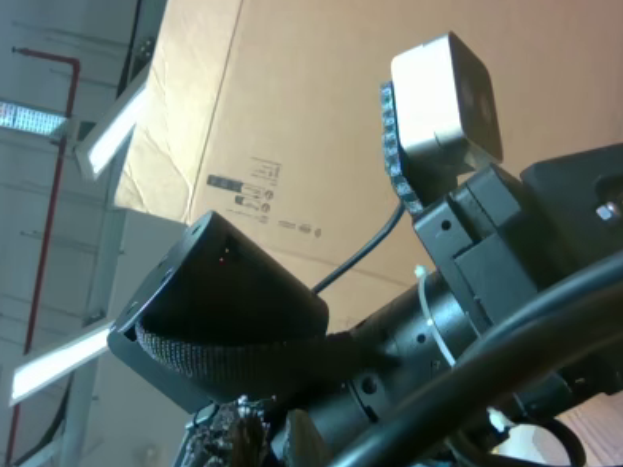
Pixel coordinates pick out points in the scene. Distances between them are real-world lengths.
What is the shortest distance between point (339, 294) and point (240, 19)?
1.701ft

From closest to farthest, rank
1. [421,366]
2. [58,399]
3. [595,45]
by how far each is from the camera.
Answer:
[421,366], [595,45], [58,399]

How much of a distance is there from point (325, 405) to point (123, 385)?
3502 millimetres

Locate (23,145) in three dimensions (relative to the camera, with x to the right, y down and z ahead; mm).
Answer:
(-1638, -501, 2825)

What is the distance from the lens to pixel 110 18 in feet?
9.455

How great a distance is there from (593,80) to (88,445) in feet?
11.702

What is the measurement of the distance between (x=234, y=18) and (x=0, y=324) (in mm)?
2769

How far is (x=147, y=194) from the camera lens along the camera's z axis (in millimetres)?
919

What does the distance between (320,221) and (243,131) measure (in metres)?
0.210

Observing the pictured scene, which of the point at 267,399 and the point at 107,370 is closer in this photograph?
the point at 267,399

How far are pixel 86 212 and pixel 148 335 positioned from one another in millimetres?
3039

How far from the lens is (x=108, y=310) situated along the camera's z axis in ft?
10.020

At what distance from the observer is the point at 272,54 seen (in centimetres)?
91.2

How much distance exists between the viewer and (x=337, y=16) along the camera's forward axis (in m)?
0.905

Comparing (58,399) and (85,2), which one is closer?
(85,2)

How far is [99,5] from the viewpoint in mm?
2889

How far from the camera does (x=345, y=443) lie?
0.603 ft

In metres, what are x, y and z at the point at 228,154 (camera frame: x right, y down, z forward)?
(-0.149, -0.139, 0.911)

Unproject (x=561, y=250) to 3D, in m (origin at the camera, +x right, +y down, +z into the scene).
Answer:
(0.071, 0.005, 0.152)

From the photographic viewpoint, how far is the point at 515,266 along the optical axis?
0.458 feet

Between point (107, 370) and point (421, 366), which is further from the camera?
point (107, 370)

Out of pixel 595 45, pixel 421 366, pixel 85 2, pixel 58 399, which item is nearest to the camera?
pixel 421 366

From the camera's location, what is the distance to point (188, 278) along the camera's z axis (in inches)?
6.49
